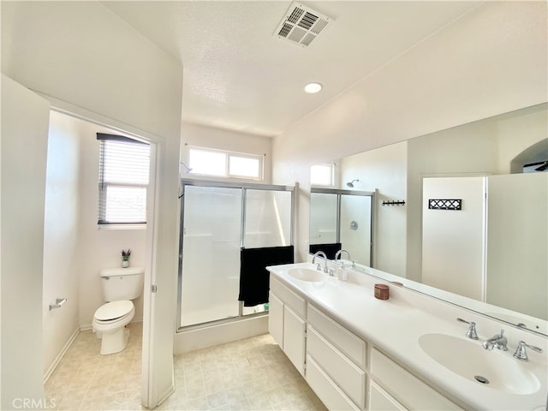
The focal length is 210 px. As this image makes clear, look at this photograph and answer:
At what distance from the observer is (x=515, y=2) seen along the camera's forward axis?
3.35ft

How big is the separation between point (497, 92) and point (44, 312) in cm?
358

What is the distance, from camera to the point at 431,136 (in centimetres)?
144

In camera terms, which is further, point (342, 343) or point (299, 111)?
point (299, 111)

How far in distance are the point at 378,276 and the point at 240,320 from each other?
5.59ft

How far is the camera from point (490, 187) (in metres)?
1.19

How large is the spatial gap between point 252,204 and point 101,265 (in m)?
1.98

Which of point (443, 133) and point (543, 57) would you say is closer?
point (543, 57)

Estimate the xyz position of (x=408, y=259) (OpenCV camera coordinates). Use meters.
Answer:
(1.00, 0.40, 1.59)

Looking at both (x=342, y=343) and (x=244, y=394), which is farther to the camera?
(x=244, y=394)

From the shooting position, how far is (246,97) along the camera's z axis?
2.20 metres

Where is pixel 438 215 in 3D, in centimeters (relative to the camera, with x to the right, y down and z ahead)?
(110, 7, 143)

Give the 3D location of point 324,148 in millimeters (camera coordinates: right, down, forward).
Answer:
(556, -622, 2332)

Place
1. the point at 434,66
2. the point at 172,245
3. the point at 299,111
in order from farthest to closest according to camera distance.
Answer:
1. the point at 299,111
2. the point at 172,245
3. the point at 434,66

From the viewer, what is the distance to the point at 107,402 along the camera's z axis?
1.63 metres

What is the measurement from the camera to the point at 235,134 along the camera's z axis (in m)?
3.20

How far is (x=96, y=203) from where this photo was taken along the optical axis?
2580mm

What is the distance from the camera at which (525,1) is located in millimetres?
995

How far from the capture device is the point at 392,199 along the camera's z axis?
5.74ft

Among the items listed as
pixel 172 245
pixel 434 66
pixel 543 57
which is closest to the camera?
pixel 543 57

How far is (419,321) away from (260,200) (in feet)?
6.65

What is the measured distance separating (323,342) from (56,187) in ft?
8.86

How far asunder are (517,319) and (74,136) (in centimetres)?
388
